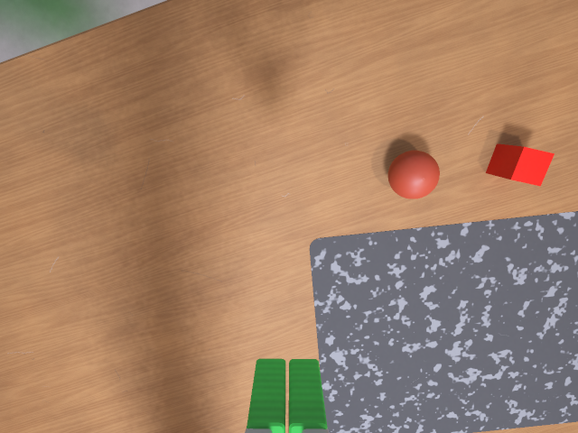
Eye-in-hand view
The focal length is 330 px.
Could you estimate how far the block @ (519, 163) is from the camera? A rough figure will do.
257 mm.
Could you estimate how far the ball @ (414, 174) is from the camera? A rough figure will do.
252 mm.
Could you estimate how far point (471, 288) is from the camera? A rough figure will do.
325 mm.
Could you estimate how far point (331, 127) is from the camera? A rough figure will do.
278 mm.
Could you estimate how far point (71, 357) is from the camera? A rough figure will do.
334 mm.
